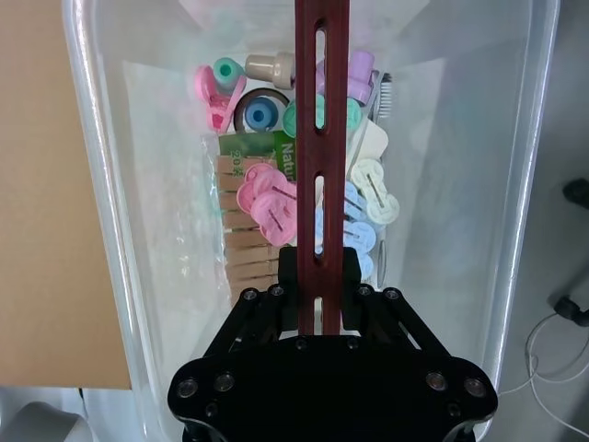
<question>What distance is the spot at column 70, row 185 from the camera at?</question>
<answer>41 centimeters</answer>
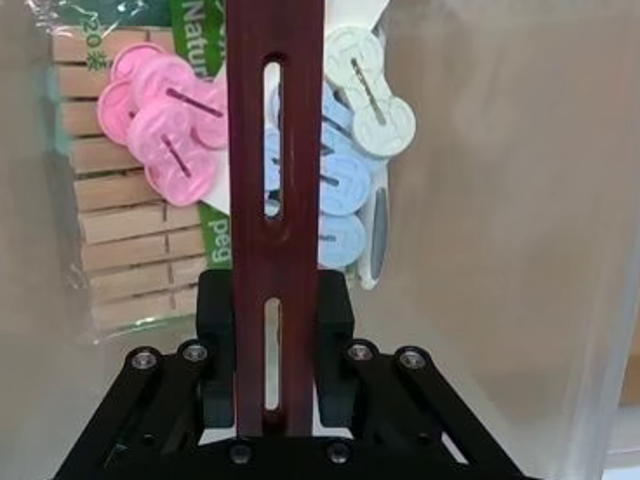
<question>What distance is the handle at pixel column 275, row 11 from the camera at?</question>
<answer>14 centimeters</answer>
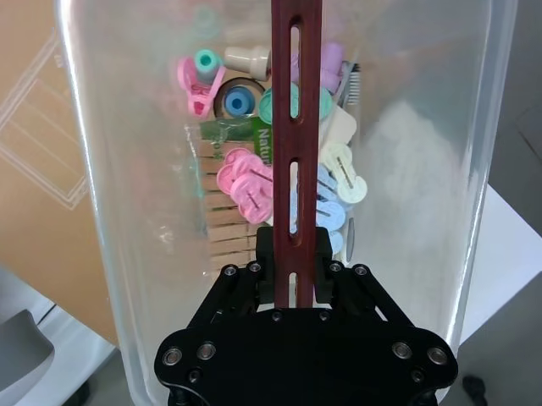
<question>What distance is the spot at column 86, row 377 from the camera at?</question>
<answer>81 centimeters</answer>
